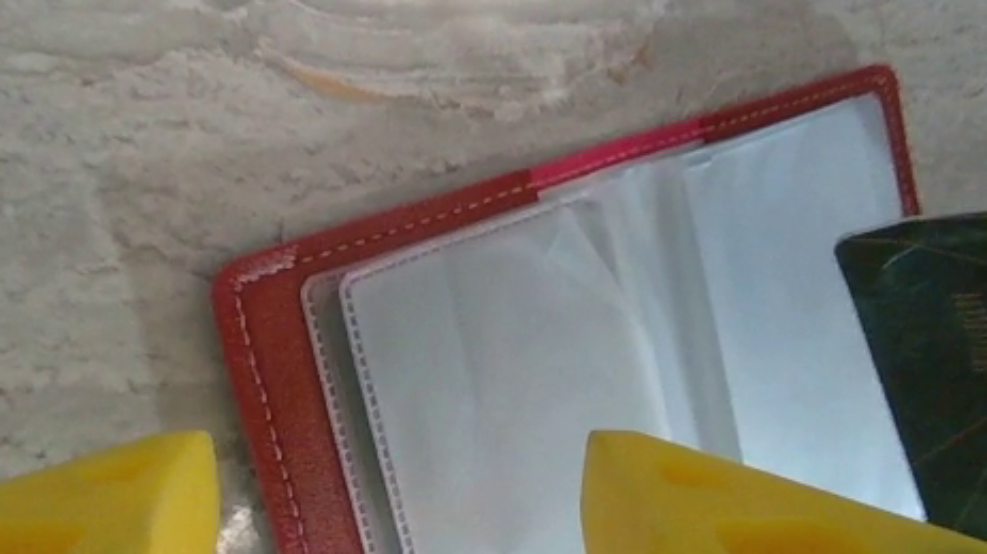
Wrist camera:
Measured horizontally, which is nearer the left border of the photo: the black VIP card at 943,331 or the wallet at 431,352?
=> the wallet
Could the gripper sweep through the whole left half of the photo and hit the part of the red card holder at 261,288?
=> yes
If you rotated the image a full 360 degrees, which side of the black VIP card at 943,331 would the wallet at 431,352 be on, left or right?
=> left
